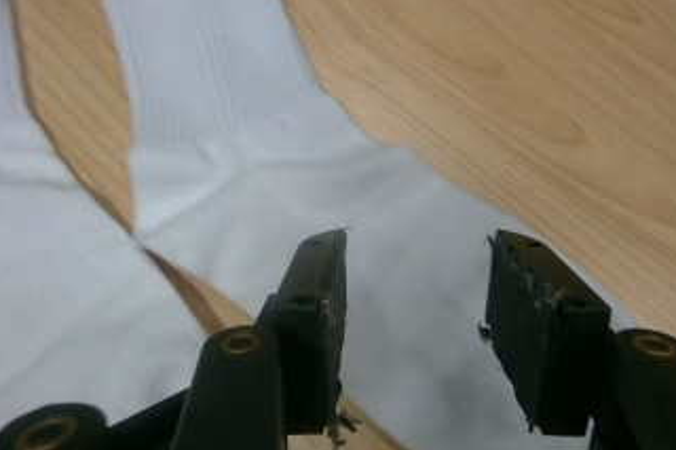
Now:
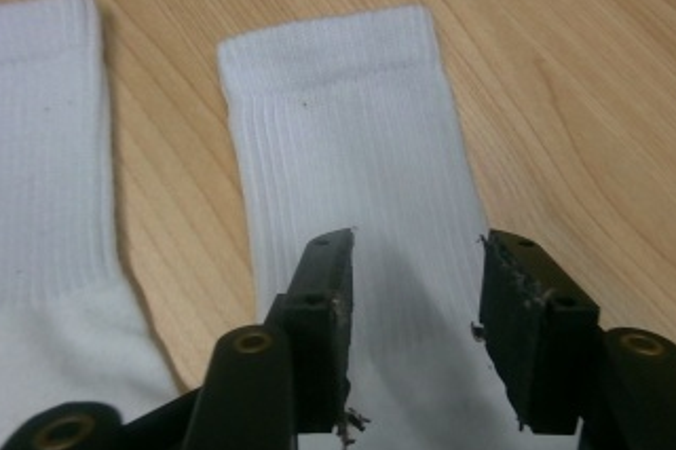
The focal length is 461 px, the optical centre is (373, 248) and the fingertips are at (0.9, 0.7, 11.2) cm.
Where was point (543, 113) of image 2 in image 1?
out of view
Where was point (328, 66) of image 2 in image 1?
out of view
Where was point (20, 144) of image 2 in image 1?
out of view
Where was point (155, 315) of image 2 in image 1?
[60, 142]
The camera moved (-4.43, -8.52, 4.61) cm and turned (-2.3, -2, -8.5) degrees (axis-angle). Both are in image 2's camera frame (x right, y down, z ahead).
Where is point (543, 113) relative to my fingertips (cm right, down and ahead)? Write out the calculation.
In image 1: out of view, so can't triangulate
Depth by eye ~ 15.3 cm
Right of the camera = (x - centre x) * depth / focal length = (543 - 373) * 15.3 / 461 = 5.6 cm
Down from the camera = (y - centre y) * depth / focal length = (113 - 248) * 15.3 / 461 = -4.5 cm
Offset = (right, down, depth) - fingertips = (5.6, -4.5, 15.3) - (0.9, 0.7, 11.2) = (4.7, -5.2, 4.1) cm
Between the fingers? no
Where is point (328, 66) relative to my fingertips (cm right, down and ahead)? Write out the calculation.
In image 1: out of view, so can't triangulate
Depth by eye ~ 15.3 cm
Right of the camera = (x - centre x) * depth / focal length = (328 - 373) * 15.3 / 461 = -1.5 cm
Down from the camera = (y - centre y) * depth / focal length = (66 - 248) * 15.3 / 461 = -6.0 cm
Offset = (right, down, depth) - fingertips = (-1.5, -6.0, 15.3) - (0.9, 0.7, 11.2) = (-2.4, -6.7, 4.1) cm
Between the fingers? no
